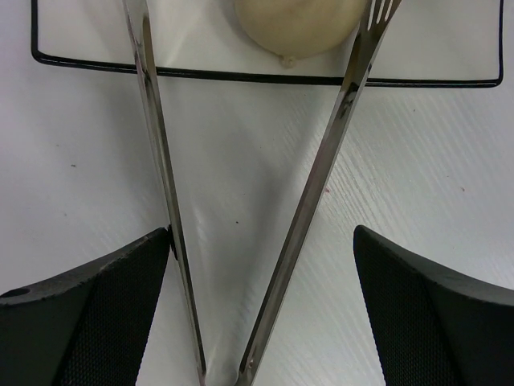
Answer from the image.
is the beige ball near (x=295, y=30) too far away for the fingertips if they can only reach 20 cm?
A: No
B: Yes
A
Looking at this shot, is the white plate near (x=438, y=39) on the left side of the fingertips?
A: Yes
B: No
B
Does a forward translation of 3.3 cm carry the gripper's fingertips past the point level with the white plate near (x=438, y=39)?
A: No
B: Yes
A
